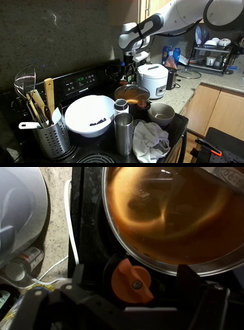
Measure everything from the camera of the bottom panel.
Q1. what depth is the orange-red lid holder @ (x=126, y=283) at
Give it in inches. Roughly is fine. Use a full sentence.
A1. The camera sees the orange-red lid holder @ (x=126, y=283) at a depth of 8 in.

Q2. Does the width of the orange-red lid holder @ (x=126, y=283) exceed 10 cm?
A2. no

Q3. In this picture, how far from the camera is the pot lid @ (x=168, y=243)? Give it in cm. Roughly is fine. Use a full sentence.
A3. The pot lid @ (x=168, y=243) lies at roughly 34 cm from the camera.

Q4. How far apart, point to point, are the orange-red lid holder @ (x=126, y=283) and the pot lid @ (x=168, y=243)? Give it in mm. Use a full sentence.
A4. The orange-red lid holder @ (x=126, y=283) and the pot lid @ (x=168, y=243) are 166 mm apart.

